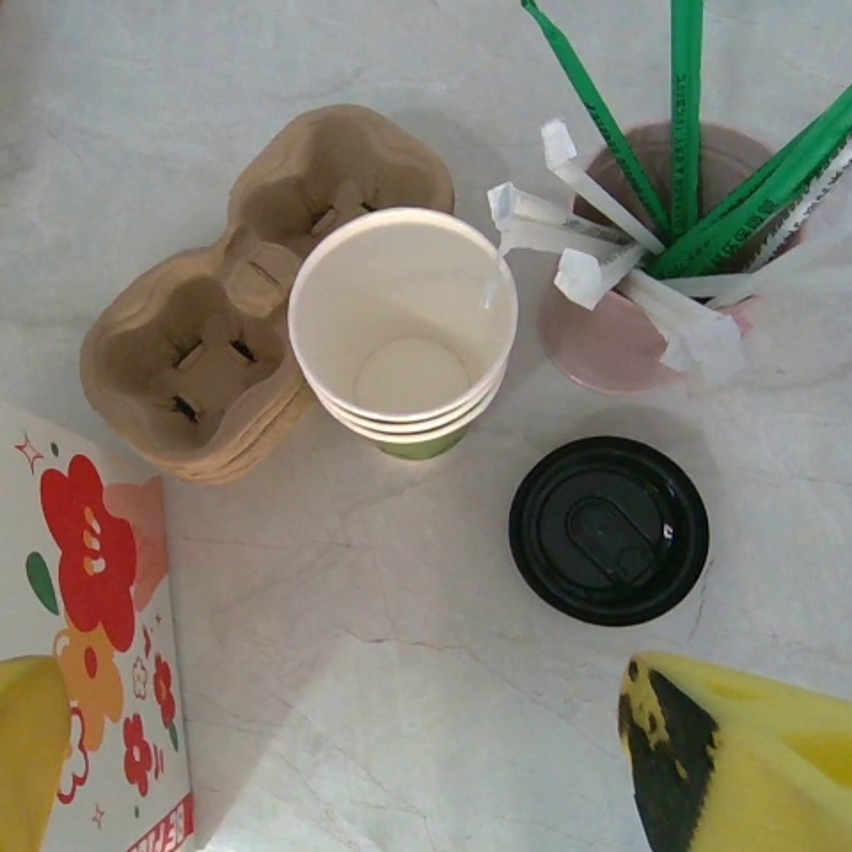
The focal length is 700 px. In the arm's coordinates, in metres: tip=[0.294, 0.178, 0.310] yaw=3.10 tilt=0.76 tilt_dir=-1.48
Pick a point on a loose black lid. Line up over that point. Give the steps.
Loose black lid: at (607, 528)
Going straight down, the gripper lands at: (413, 649)
Gap right in the image ≈ 0.101 m
Gap up in the image ≈ 0.058 m
Image right, in the arm's axes = (cos(yaw), sin(yaw)) = (cos(3.10), sin(3.10)) = (-0.999, 0.042)
Image up, in the arm's axes = (-sin(yaw), cos(yaw)) = (-0.042, -0.999)
Move = gap right × image right + gap up × image up = 0.101 × (-0.999, 0.042) + 0.058 × (-0.042, -0.999) = (-0.103, -0.054) m
Target = tip + move = (0.294, 0.178) + (-0.103, -0.054) = (0.191, 0.124) m
Distance to move = √((-0.103)² + (-0.054)²) = 0.116 m
Lined up before moving (within 0.02 m)? 0.116 ≥ 0.02, so no
